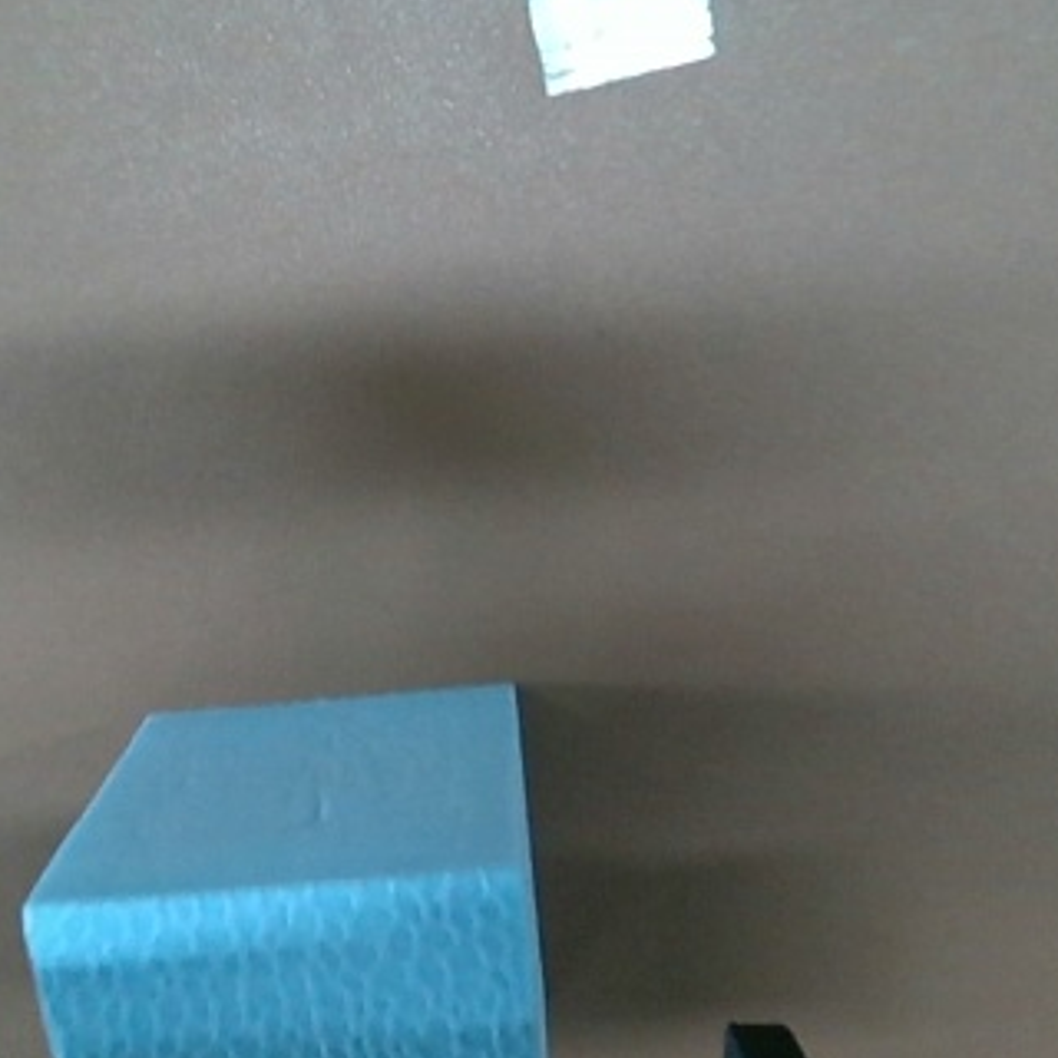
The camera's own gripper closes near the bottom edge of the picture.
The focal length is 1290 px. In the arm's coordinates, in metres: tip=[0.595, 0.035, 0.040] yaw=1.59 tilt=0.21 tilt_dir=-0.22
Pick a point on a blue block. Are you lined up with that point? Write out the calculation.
Blue block: at (282, 920)
Where the gripper would land: (349, 1047)
Offset right in the picture ≈ -0.006 m
Offset up in the picture ≈ 0.024 m
Picture right, in the arm's axes = (cos(yaw), sin(yaw)) = (cos(1.59), sin(1.59)) = (-0.019, 1.000)
Picture up, in the arm's axes = (-sin(yaw), cos(yaw)) = (-1.000, -0.019)
Move = offset right × picture right + offset up × picture up = -0.006 × (-0.019, 1.000) + 0.024 × (-1.000, -0.019) = (-0.024, -0.006) m
Goal = tip + move = (0.595, 0.035) + (-0.024, -0.006) = (0.571, 0.029) m
Distance to move = √((-0.024)² + (-0.006)²) = 0.025 m
Lined up (within 0.02 m)? 0.025 ≥ 0.02, so no
